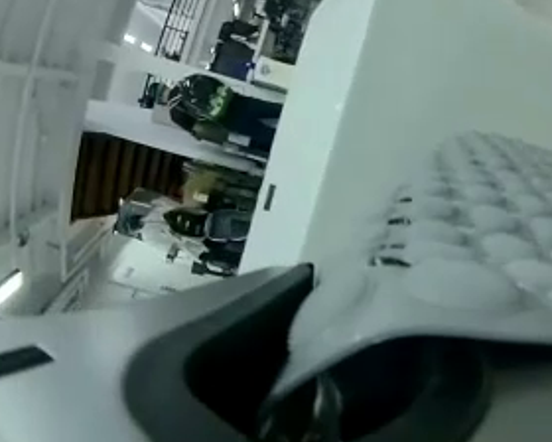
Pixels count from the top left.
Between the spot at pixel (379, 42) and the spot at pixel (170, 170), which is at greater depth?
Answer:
the spot at pixel (170, 170)
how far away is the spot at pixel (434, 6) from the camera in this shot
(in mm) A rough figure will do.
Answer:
346 millimetres
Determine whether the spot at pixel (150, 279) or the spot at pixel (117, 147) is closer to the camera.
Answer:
the spot at pixel (117, 147)
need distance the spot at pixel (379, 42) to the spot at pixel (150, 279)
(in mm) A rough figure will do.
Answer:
5744 millimetres
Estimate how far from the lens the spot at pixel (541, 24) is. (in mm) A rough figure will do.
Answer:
374 millimetres
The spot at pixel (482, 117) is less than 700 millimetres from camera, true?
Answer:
yes
